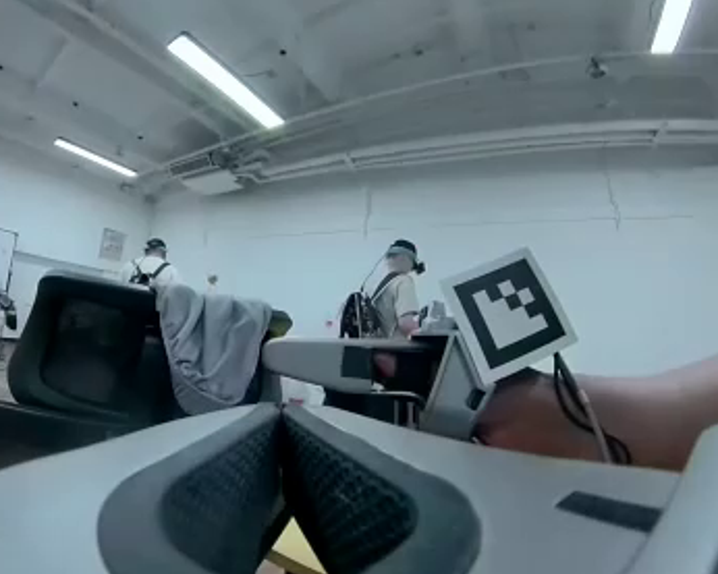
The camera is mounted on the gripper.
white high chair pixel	white high chair not visible
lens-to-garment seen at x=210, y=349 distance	0.23 m
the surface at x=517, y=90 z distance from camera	2.89 m
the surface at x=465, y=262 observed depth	3.19 m
